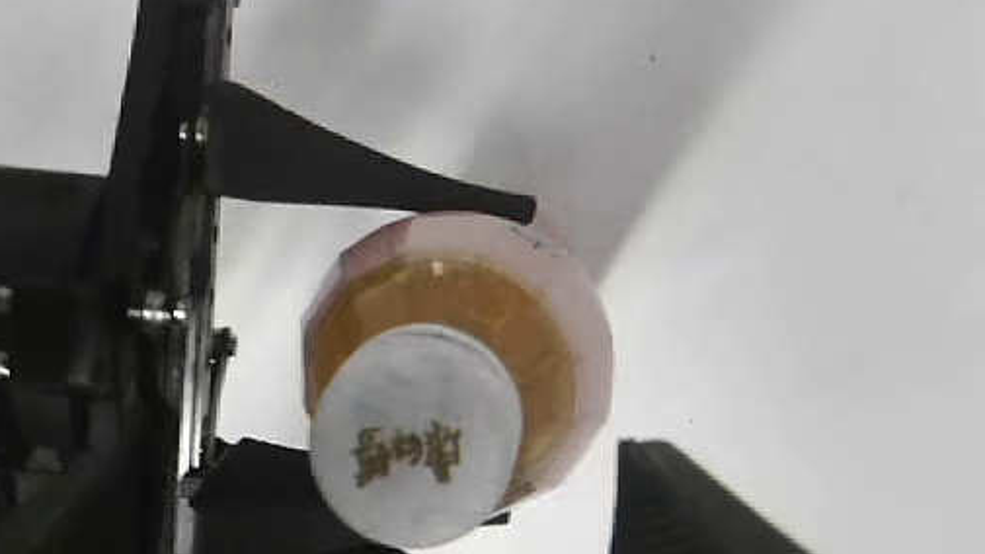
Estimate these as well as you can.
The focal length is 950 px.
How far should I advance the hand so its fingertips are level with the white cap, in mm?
10
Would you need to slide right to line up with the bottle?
Yes.
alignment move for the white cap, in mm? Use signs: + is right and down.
(6, -7)
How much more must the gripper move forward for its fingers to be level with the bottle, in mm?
17
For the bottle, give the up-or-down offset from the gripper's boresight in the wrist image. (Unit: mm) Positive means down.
-13
